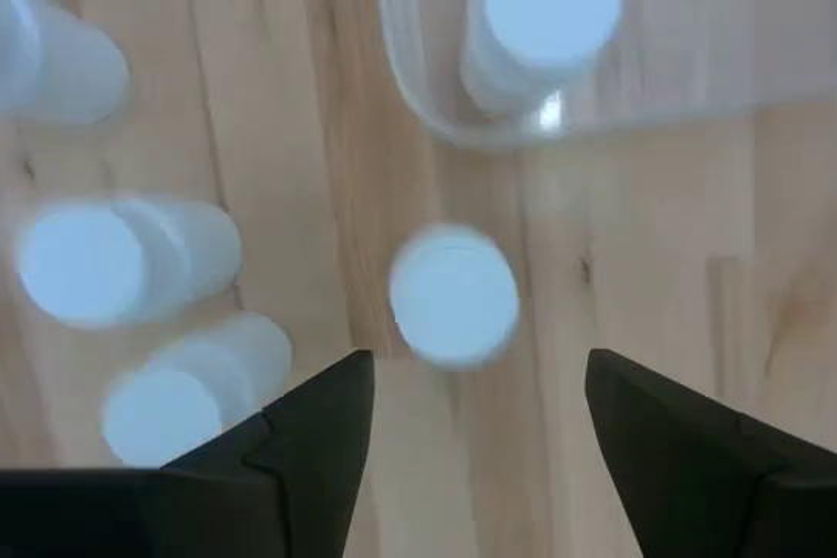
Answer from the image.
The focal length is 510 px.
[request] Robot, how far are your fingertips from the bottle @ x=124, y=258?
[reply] roughly 10.4cm
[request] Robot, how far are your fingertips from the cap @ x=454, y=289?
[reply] roughly 3.7cm
